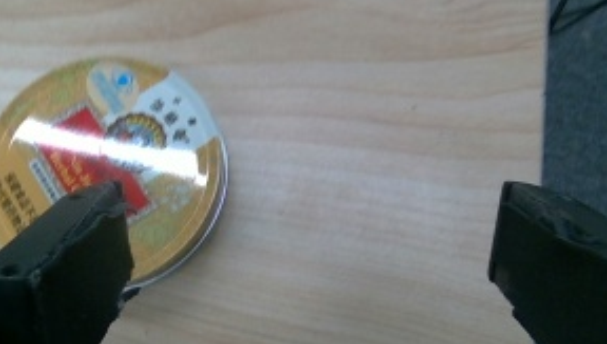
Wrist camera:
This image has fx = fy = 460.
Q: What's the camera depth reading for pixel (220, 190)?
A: Approximately 5.2 inches.
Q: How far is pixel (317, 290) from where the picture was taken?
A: Approximately 5.7 inches.
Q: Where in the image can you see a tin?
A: (104, 163)
